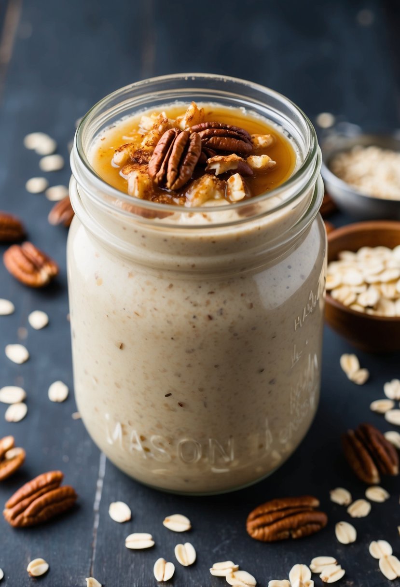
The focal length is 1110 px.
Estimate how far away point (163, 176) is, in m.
0.35
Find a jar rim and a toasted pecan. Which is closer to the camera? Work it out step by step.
Jar rim: pixel (155, 206), depth ≈ 33.5 cm
Toasted pecan: pixel (285, 519), depth ≈ 40.4 cm
Depths: 33.5 < 40.4
Answer: jar rim
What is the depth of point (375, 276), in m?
0.48
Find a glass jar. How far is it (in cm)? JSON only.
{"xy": [196, 309], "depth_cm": 35.1}
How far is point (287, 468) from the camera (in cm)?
42.8
